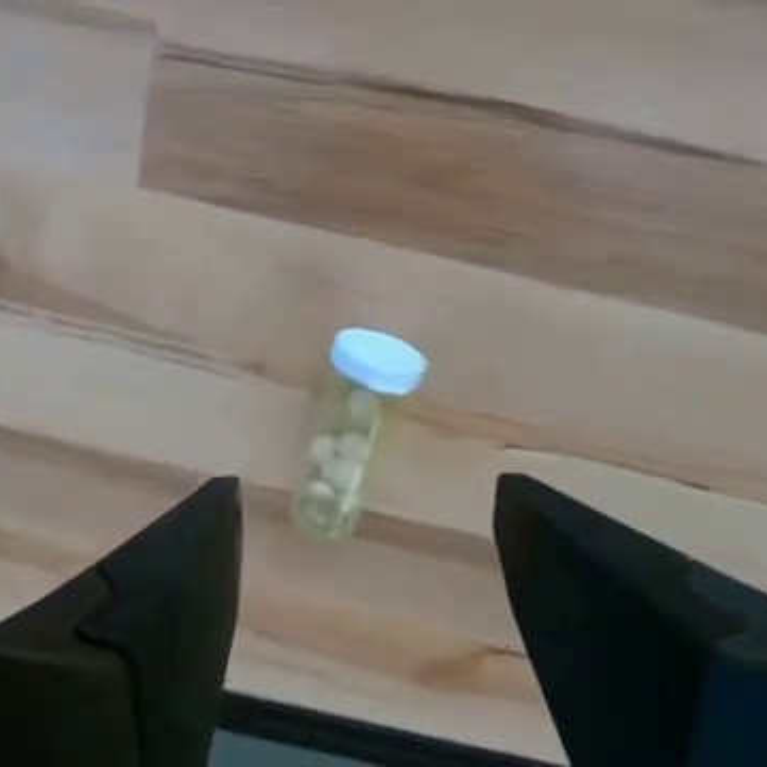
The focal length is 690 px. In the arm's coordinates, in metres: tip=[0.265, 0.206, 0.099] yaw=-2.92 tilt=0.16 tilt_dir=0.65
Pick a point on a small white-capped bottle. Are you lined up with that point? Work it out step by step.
Small white-capped bottle: pixel (378, 363)
Going straight down, the gripper lands at: (400, 301)
Offset right in the image: about -0.005 m
Offset up in the image: about -0.011 m
Image right, in the arm's axes = (cos(yaw), sin(yaw)) = (cos(-2.92), sin(-2.92)) = (-0.976, -0.220)
Image up, in the arm's axes = (-sin(yaw), cos(yaw)) = (0.220, -0.976)
Move = offset right * image right + offset up * image up = -0.005 * (-0.976, -0.220) + (-0.011) * (0.220, -0.976) = (0.002, 0.012) m
New position = tip + move = (0.265, 0.206) + (0.002, 0.012) = (0.267, 0.218) m
Distance to move = sqrt(0.002^2 + 0.012^2) = 0.012 m
Lined up (within 0.02 m)? 0.012 < 0.02, so yes
